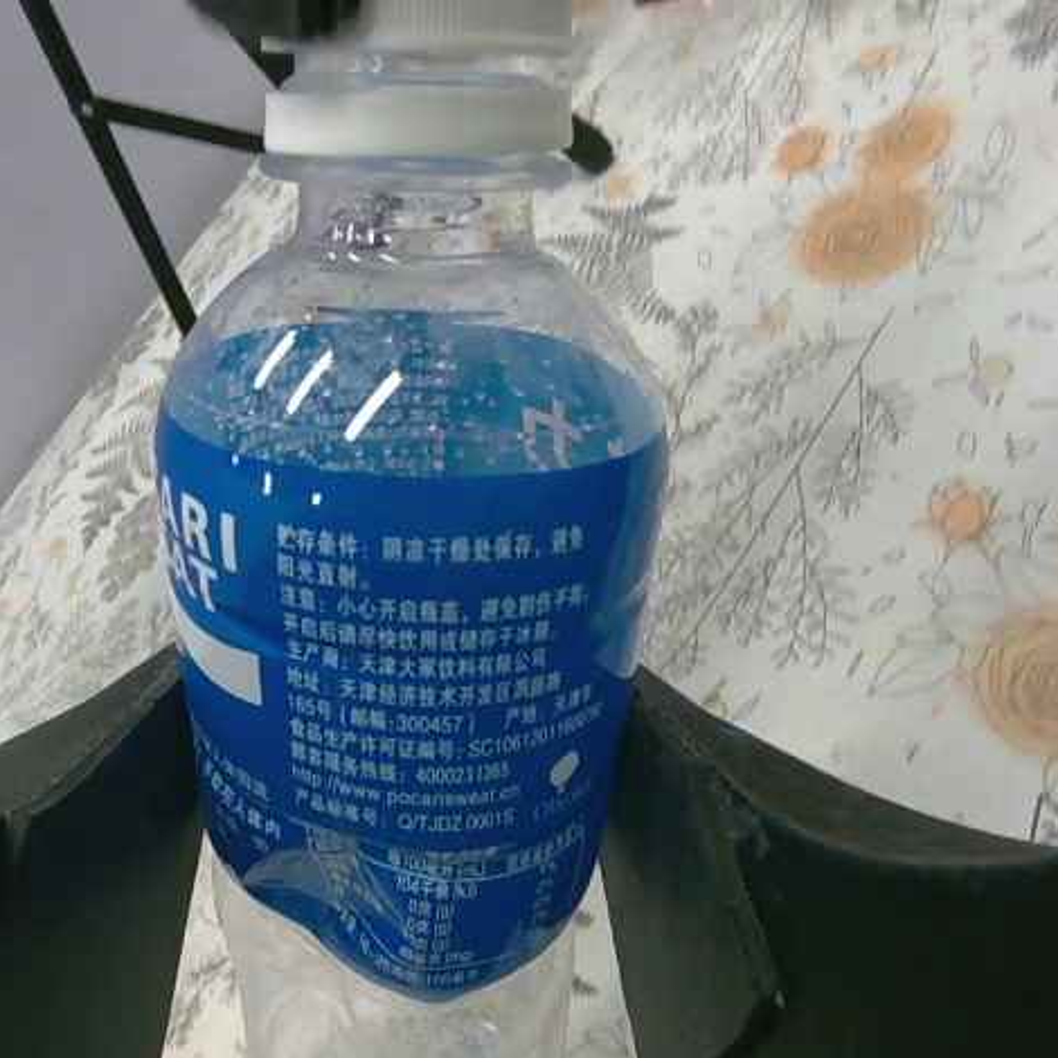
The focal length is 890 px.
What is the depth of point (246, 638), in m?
0.092
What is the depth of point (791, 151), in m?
0.346
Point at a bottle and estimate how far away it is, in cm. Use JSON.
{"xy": [415, 444], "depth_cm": 8.1}
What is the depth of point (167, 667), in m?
0.125
